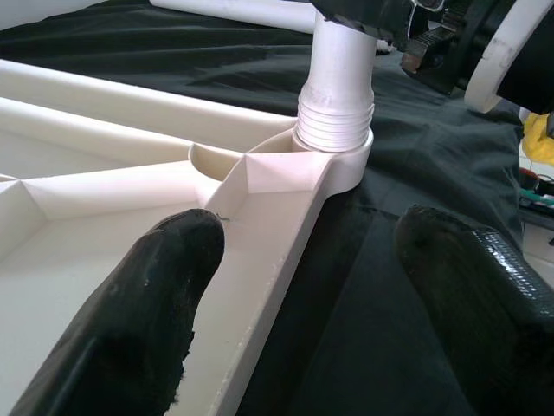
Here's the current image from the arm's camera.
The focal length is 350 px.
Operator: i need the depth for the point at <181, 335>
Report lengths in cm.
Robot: 7.1
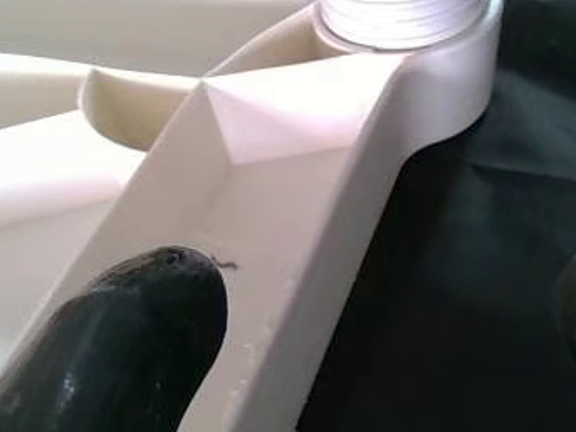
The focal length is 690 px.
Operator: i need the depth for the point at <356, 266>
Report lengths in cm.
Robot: 19.0
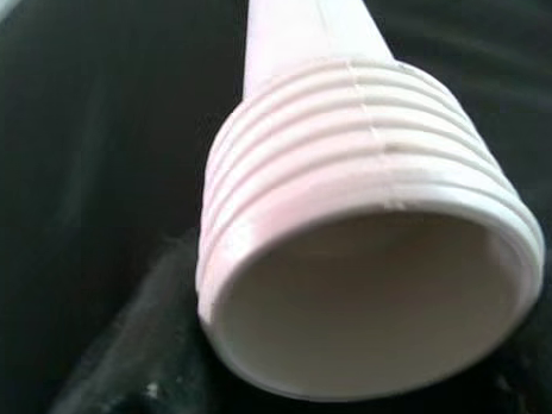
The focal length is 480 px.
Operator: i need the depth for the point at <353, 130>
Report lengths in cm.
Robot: 6.0
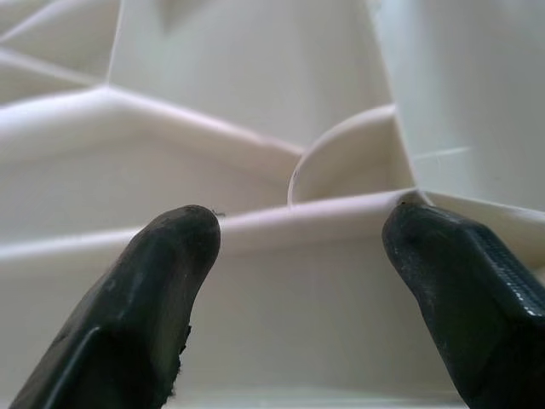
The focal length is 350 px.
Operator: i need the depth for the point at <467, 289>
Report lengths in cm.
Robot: 6.4
